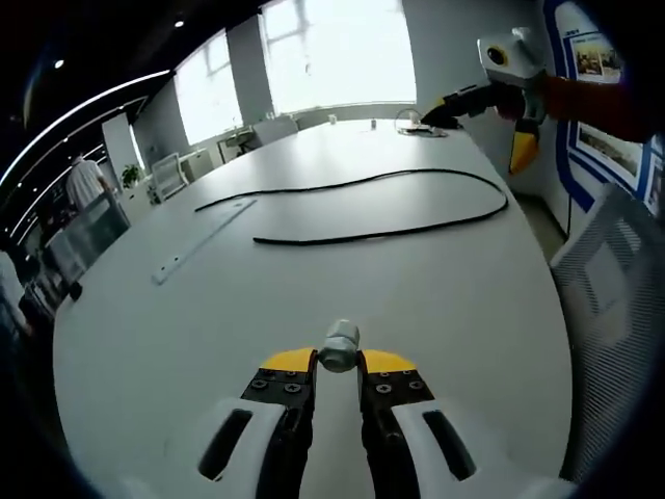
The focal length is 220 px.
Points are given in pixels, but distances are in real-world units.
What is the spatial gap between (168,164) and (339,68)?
2.603 metres

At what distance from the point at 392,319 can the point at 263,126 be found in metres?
1.616

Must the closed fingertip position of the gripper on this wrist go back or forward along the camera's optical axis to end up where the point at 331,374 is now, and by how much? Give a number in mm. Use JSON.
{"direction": "forward", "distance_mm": 50}

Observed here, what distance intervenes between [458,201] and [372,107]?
7.245ft

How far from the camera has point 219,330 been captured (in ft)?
0.698

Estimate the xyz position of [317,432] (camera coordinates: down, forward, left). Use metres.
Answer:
(0.138, 0.125, 0.014)

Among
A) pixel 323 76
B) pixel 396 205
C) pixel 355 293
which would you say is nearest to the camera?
pixel 355 293

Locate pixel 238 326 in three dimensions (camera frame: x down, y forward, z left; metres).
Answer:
(0.082, 0.215, 0.107)

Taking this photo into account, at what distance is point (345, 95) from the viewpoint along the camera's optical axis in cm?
205.5

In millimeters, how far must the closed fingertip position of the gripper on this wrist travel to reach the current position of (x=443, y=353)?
106

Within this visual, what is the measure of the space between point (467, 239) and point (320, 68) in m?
2.722

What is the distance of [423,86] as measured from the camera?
1.599m

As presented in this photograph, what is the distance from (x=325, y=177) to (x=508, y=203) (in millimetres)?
434

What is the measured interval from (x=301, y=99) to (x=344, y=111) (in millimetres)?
640

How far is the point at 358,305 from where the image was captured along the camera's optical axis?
22.0cm

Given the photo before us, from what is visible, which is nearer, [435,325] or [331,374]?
[331,374]

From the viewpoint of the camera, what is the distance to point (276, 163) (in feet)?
2.441

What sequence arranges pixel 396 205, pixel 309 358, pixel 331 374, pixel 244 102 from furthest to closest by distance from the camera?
pixel 244 102 → pixel 396 205 → pixel 331 374 → pixel 309 358

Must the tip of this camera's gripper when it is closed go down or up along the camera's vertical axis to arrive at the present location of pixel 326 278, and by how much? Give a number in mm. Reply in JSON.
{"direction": "up", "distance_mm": 27}

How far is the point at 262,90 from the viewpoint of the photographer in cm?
239.3

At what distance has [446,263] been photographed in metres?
0.247

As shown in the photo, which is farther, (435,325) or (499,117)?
(499,117)

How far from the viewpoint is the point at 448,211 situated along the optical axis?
1.107ft

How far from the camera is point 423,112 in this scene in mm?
1790

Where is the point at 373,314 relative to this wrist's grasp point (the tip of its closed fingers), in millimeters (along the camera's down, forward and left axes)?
(3, 93, -33)

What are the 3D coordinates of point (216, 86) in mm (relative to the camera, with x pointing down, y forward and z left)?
(-2874, 2599, 2083)

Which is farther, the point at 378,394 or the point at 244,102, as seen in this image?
the point at 244,102
